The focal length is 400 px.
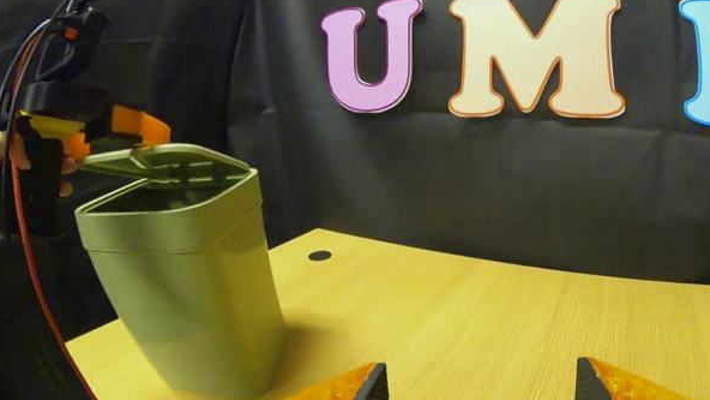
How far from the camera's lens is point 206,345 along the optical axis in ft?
1.407

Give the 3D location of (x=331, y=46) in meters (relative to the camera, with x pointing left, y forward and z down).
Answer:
(0.083, 0.957, -0.445)

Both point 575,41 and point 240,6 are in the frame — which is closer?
point 575,41

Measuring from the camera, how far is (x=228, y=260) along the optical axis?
1.425 feet

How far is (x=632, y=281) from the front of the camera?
611 millimetres

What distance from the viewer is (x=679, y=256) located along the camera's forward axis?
582 millimetres

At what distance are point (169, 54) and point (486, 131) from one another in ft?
2.996

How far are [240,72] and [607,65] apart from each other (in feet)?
3.280

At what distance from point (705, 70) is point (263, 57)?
1124 millimetres

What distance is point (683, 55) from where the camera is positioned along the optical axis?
50.0cm

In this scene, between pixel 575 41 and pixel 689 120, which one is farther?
pixel 575 41

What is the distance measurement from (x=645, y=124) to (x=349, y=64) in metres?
0.692

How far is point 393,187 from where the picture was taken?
0.942 m

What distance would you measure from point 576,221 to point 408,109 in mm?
461

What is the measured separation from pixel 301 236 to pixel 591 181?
0.746m

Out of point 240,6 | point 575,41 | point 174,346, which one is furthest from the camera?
point 240,6

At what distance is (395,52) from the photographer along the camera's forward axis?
2.813 feet

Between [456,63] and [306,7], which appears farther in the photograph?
[306,7]

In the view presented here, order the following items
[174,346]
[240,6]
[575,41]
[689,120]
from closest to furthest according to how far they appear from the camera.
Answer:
[174,346] → [689,120] → [575,41] → [240,6]

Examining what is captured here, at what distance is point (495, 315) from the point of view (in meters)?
0.590

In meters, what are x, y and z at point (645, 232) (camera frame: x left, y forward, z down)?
(-0.562, 0.618, 0.065)

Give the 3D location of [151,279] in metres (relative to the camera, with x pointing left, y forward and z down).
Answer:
(0.239, 0.396, 0.091)

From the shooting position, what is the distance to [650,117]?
568mm
